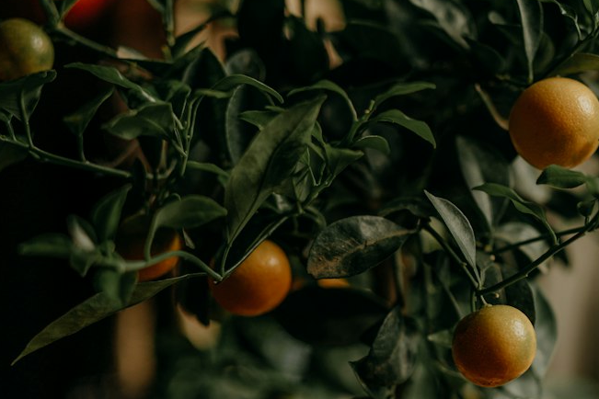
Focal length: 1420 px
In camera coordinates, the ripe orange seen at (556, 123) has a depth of 56 centimeters.
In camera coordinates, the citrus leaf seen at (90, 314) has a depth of 51 centimeters.
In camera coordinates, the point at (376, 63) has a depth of 64 centimeters.
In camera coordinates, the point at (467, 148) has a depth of 62 centimeters.
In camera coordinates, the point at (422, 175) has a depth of 64 centimeters.
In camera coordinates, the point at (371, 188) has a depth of 64 centimeters.
